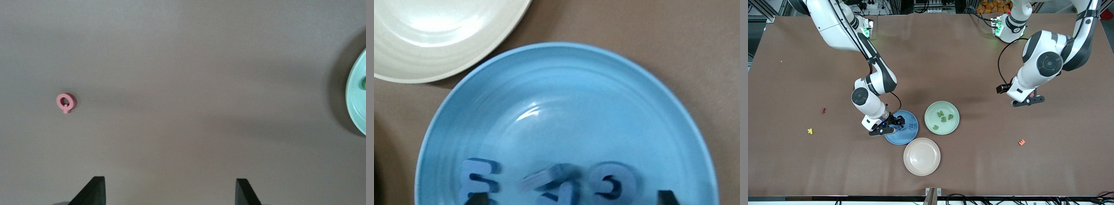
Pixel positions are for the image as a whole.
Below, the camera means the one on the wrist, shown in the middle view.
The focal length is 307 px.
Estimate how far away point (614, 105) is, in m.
0.207
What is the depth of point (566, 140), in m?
0.215
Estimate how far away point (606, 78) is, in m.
0.203
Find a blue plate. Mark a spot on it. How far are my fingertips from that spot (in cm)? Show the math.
Where the fingertips would meet: at (573, 197), depth ≈ 16.4 cm
Blue plate: at (568, 94), depth ≈ 21.4 cm
Forward = object depth − fingertip depth = 21.4 − 16.4 = 5.0 cm
Right of the fingertips ≈ -0.7 cm
Down from the fingertips ≈ -5.4 cm
Total distance = √(forward² + right² + down²) = √(5.0² + (-0.7)² + (-5.4)²) = 7.4 cm
